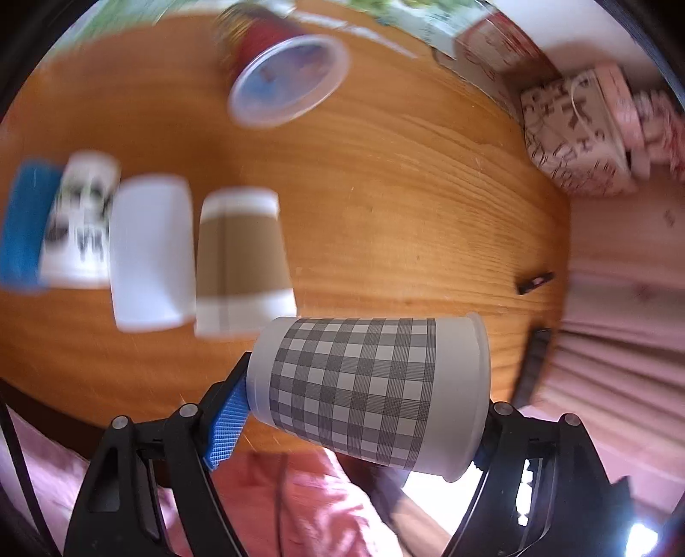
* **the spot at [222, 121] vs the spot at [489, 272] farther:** the spot at [489, 272]
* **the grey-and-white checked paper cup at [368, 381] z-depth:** 3.1 inches
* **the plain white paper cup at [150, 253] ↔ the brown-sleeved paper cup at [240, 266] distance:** 2.4 inches
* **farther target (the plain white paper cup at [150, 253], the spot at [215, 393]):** the plain white paper cup at [150, 253]
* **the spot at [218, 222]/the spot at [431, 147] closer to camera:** the spot at [218, 222]
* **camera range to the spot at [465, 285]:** 10.6 inches
